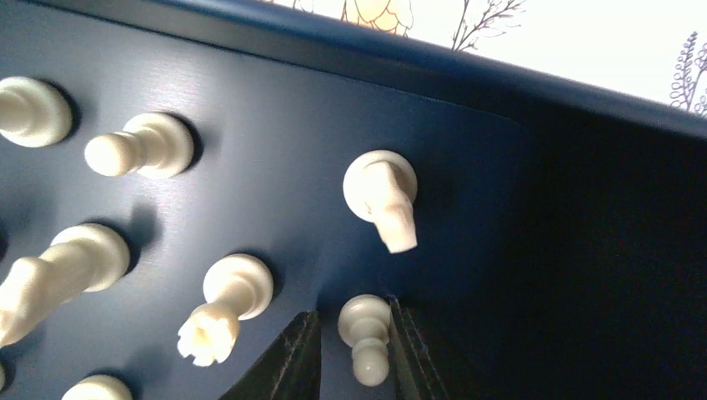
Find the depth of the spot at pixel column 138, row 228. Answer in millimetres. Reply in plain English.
Roughly 94 mm.
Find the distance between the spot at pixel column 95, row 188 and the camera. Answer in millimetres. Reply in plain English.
That's 91 mm.
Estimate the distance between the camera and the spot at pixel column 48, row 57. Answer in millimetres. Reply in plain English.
The camera is 84 mm from the spot at pixel column 48, row 57.
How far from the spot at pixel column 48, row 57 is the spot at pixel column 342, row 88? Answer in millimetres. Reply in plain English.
It's about 70 mm.
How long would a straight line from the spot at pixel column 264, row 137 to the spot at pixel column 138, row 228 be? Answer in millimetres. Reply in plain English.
Straight line: 42 mm.
